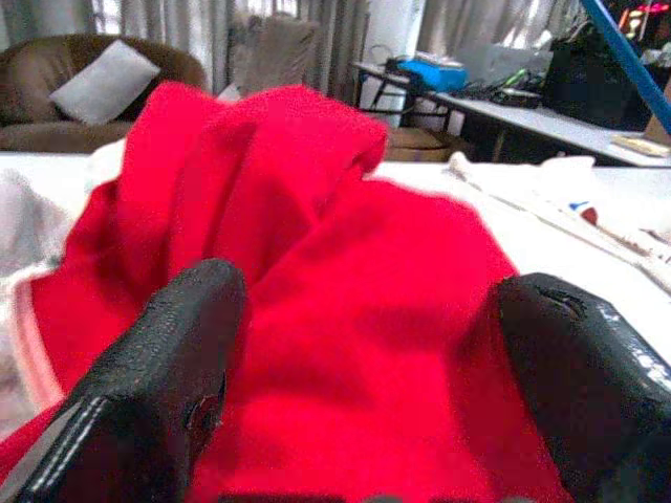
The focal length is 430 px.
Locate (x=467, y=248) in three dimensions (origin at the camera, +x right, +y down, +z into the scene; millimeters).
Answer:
(35, -1, 117)

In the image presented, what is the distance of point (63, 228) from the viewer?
0.715 ft

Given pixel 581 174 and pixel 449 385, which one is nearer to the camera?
pixel 449 385

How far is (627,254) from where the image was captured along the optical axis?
1.344ft

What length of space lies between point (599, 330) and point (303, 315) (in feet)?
0.201

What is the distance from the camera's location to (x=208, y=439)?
2.90 inches

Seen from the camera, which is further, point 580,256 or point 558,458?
point 580,256

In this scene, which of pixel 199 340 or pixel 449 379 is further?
pixel 449 379

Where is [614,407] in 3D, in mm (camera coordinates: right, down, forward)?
(41, 23, 62)

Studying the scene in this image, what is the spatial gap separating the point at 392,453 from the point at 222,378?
0.038 m

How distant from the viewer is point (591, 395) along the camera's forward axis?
0.067 metres

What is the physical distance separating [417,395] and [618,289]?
0.345 m

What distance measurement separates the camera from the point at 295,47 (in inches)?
41.28

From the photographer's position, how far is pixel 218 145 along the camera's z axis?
5.12 inches

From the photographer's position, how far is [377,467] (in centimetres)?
8.4

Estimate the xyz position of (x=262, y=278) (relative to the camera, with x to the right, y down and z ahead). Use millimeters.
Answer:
(-20, 7, 114)

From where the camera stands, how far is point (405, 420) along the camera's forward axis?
9.1cm

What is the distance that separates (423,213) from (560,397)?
0.203 ft

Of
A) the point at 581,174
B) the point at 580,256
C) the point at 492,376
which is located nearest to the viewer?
the point at 492,376

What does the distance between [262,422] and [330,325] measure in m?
0.026

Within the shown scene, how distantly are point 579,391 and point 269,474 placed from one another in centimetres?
6.2

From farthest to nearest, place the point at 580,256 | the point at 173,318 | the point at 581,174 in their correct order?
the point at 581,174 > the point at 580,256 > the point at 173,318

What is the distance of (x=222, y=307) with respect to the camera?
0.082 metres
